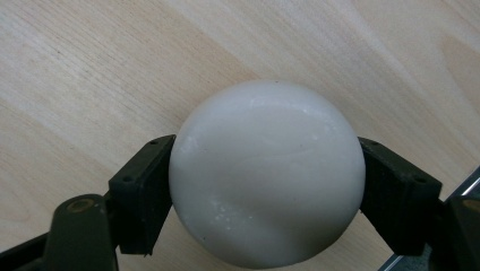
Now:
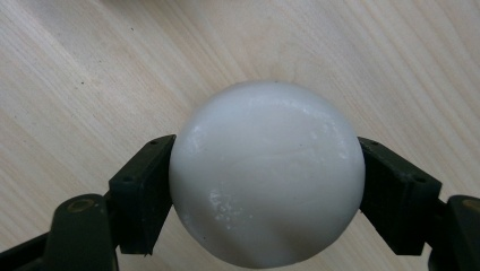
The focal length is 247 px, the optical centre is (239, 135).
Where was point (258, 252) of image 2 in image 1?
moved
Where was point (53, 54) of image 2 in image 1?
out of view
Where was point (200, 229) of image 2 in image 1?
moved
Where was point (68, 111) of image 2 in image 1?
out of view
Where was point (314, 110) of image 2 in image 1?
moved
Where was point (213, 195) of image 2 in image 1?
moved
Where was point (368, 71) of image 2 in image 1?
out of view
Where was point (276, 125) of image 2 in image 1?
moved
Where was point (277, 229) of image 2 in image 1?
moved
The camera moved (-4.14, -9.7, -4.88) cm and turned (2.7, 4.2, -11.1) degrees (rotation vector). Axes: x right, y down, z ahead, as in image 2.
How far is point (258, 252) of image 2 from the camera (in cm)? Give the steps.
Match in image 1: it moved, so can't triangulate
Depth ~ 7.8 cm
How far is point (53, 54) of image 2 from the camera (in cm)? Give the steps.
Match in image 1: out of view, so can't triangulate
Depth ~ 14.0 cm
